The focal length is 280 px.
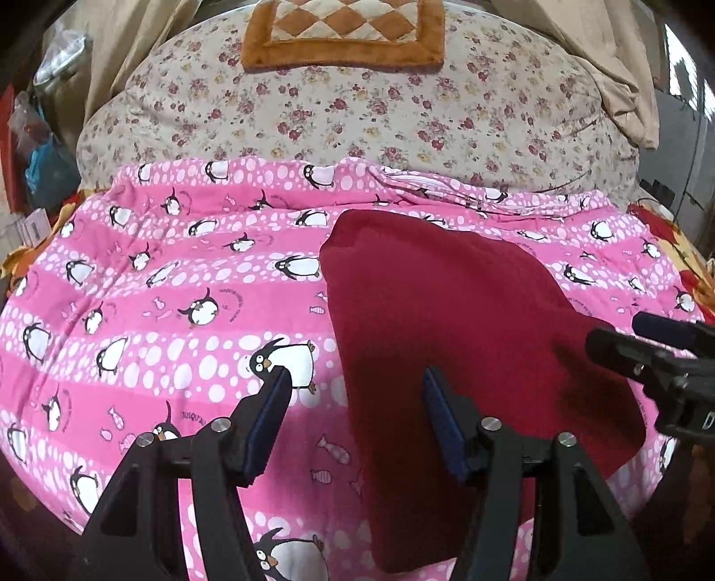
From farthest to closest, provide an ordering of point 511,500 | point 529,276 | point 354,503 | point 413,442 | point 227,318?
1. point 227,318
2. point 529,276
3. point 354,503
4. point 413,442
5. point 511,500

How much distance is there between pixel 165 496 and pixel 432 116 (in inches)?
23.21

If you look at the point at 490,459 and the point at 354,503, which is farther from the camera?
the point at 354,503

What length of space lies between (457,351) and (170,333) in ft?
0.805

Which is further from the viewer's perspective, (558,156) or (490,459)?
(558,156)

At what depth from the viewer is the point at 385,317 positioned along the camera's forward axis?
0.525 feet

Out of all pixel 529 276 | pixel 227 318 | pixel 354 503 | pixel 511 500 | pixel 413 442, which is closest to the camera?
pixel 511 500

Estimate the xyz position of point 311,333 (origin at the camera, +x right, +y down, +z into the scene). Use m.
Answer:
(-0.039, 0.028, 0.226)

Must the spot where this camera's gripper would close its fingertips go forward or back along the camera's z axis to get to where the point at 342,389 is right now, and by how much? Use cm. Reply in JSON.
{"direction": "forward", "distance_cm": 5.7}

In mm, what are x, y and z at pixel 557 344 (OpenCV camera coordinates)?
(131, 29, 145)

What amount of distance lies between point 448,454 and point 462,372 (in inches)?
2.72

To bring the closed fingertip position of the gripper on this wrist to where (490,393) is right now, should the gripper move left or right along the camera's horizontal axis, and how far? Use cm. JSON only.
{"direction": "right", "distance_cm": 6.9}

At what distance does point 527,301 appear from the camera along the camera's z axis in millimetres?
175

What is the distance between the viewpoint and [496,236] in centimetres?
38.1

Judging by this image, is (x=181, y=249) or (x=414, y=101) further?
(x=414, y=101)

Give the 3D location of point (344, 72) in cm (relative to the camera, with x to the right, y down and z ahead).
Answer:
(-2.6, -42.9, 38.7)

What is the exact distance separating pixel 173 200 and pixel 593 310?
2.232 feet

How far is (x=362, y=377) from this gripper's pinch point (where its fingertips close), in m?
0.006

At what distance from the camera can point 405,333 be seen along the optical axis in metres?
0.153

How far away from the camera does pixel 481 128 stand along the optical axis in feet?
1.439

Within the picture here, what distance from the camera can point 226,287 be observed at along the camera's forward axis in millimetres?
269

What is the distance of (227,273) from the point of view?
0.287 metres

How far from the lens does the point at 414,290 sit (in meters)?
0.177

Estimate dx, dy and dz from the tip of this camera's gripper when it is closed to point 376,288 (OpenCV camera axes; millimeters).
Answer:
(12, -43, 48)

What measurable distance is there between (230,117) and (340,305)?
50.3cm

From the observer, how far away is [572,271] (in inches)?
11.78

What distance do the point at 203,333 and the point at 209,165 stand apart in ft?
1.135
